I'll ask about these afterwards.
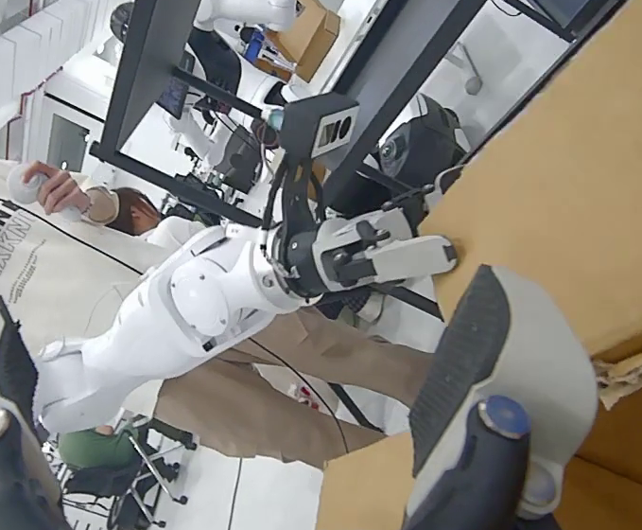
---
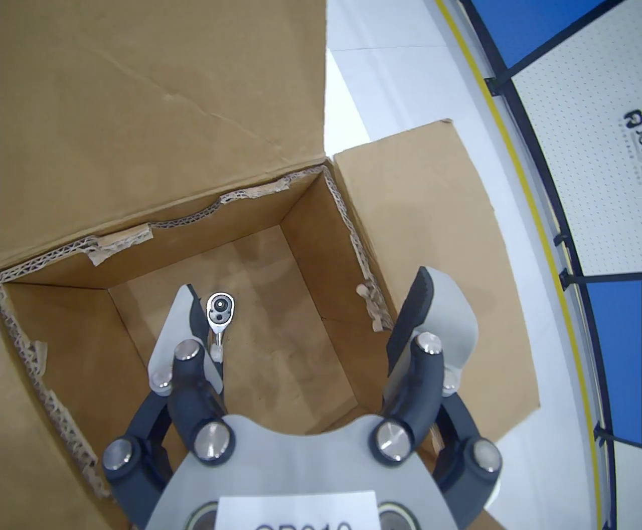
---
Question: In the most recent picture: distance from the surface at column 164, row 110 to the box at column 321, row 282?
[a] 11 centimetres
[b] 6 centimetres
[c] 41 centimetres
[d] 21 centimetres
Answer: [d]

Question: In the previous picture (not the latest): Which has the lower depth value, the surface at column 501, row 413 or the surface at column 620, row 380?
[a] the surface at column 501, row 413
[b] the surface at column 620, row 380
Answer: [a]

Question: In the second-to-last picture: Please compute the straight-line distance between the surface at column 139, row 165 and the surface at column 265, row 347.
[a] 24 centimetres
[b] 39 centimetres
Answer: [b]

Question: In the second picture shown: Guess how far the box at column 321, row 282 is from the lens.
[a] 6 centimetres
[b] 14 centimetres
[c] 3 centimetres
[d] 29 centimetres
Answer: [d]

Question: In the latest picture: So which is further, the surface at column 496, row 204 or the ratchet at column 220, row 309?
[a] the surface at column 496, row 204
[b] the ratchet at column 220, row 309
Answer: [a]

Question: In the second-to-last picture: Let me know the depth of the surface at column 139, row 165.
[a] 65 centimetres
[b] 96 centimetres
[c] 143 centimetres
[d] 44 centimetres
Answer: [a]

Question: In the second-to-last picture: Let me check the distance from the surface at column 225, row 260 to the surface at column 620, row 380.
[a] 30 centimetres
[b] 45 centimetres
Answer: [a]

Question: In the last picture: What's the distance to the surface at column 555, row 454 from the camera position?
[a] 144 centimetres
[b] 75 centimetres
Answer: [a]

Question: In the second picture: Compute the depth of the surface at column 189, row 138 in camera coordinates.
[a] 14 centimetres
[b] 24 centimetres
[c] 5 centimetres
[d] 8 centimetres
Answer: [a]

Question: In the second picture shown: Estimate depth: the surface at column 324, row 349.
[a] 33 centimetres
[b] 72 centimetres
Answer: [a]

